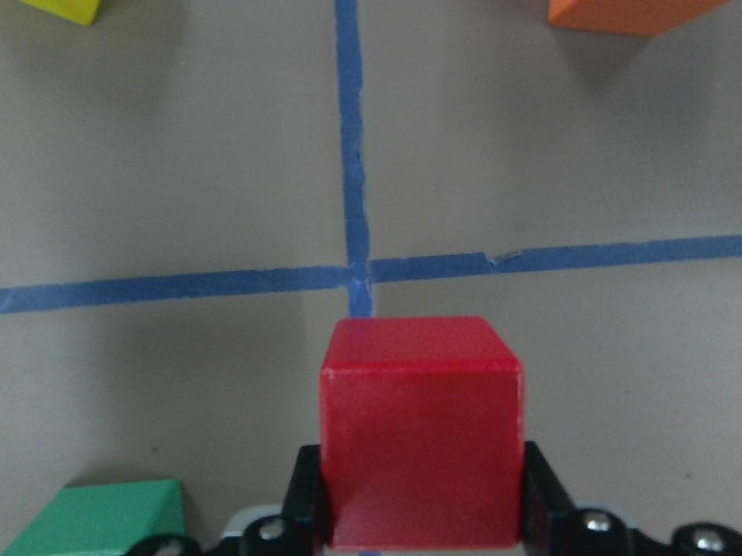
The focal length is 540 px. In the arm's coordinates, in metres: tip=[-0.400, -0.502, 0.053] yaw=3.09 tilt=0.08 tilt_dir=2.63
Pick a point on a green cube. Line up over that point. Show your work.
Green cube: at (88, 520)
Where the gripper would land: (415, 472)
Gap right in the image ≈ -0.113 m
Gap up in the image ≈ -0.031 m
Image right, in the arm's axes = (cos(yaw), sin(yaw)) = (cos(3.09), sin(3.09)) = (-0.999, 0.052)
Image up, in the arm's axes = (-sin(yaw), cos(yaw)) = (-0.052, -0.999)
Move = gap right × image right + gap up × image up = -0.113 × (-0.999, 0.052) + (-0.031) × (-0.052, -0.999) = (0.114, 0.025) m
Target = tip + move = (-0.400, -0.502) + (0.114, 0.025) = (-0.286, -0.477) m
Distance to move = √(0.114² + 0.025²) = 0.117 m
Lined up before moving (within 0.02 m)? 0.117 ≥ 0.02, so no
